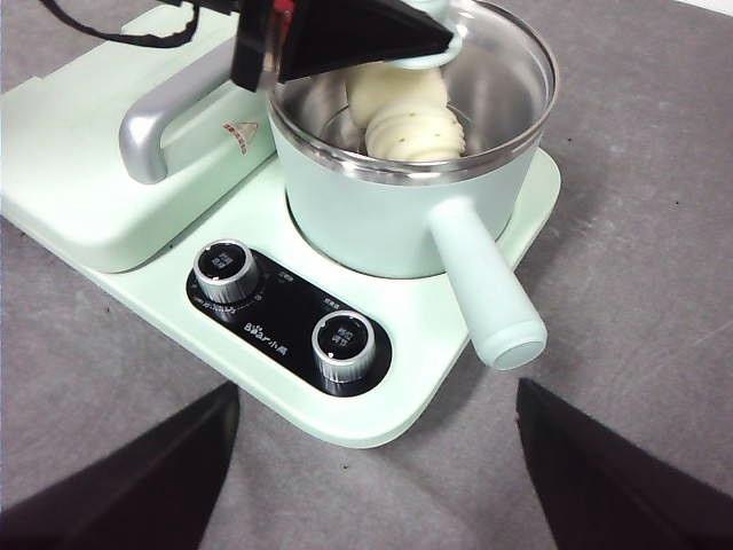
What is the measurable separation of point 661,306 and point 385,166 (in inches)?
9.45

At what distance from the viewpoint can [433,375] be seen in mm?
273

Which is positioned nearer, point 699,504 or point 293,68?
point 699,504

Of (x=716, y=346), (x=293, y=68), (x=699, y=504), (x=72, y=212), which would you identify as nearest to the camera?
(x=699, y=504)

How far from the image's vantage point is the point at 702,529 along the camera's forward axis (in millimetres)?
66

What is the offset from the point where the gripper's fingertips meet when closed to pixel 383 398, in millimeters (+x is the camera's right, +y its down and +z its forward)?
(3, 35, 142)

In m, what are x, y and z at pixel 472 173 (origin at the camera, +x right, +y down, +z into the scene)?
(0.046, -0.048, 0.247)

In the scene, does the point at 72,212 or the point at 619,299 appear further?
the point at 619,299

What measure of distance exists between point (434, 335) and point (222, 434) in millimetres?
188

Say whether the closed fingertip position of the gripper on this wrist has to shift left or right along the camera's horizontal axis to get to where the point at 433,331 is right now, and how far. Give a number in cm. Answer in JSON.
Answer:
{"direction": "right", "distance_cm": 3.1}

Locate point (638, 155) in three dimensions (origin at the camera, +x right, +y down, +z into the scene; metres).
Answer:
(0.226, -0.102, 0.446)

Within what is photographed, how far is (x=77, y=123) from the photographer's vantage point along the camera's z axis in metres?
0.338

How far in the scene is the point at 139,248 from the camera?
0.302 meters

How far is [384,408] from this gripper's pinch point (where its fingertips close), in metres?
0.145

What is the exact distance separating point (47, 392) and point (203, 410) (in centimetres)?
28.2

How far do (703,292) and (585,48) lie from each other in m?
0.301

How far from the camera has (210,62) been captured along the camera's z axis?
312mm

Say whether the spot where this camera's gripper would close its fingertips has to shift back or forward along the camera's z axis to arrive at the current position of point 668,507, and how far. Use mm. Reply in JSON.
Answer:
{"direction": "back", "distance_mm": 52}

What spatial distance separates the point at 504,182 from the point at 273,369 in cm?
15.7

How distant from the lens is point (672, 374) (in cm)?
33.1

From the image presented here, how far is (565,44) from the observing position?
21.34 inches

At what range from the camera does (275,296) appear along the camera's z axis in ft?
0.983

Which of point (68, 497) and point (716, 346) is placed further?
point (716, 346)

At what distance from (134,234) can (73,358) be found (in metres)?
0.105

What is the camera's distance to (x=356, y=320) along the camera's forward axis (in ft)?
0.887

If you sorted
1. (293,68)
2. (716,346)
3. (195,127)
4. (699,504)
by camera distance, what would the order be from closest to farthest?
(699,504) < (293,68) < (195,127) < (716,346)

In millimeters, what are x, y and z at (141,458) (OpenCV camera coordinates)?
(-39, 31, 86)
